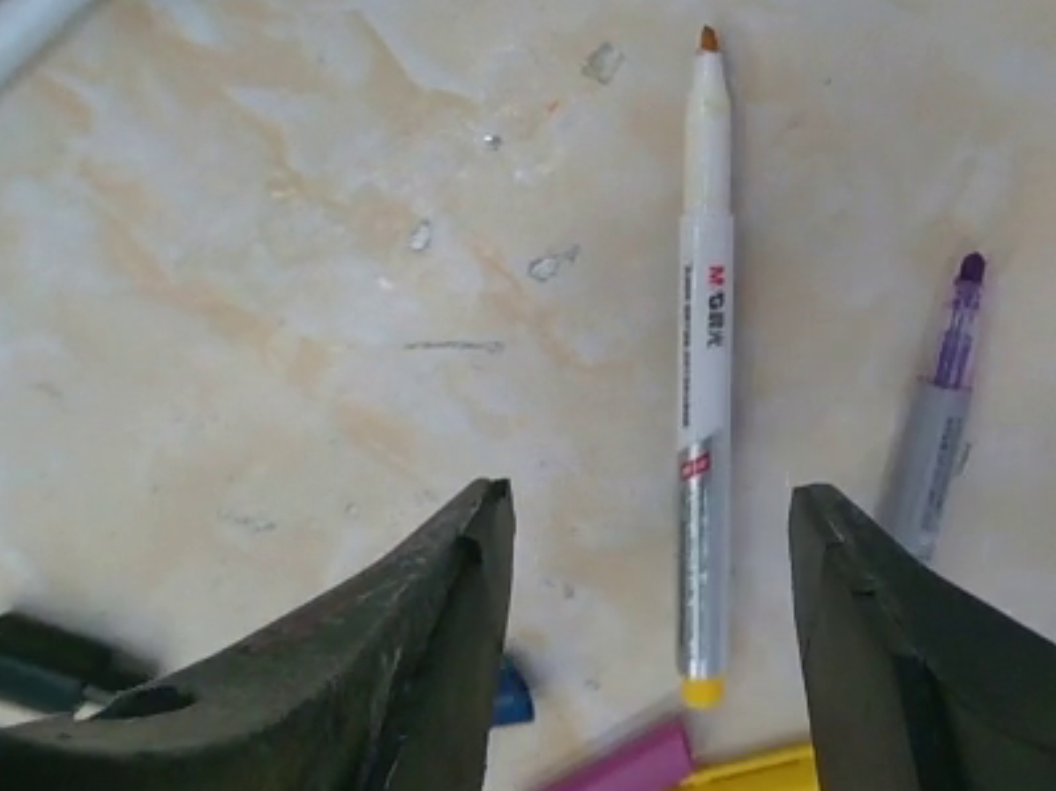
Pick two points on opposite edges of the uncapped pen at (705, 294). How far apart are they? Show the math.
True size: about 13.3 cm
Edge pixels: (700, 710), (709, 27)
Size in pixels = sqrt((709 - 700)^2 + (710 - 27)^2) = 683 px
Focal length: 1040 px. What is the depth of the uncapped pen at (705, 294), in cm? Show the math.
Distance from the camera = focal length * true size / size in pixels = 1040 * 13.3 / 683 = 20.3 cm
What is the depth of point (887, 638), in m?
0.088
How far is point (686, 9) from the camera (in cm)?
18.8
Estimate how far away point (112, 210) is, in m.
0.194
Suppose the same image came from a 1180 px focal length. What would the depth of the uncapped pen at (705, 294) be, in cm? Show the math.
Distance from the camera = focal length * true size / size in pixels = 1180 * 13.3 / 683 = 23.0 cm
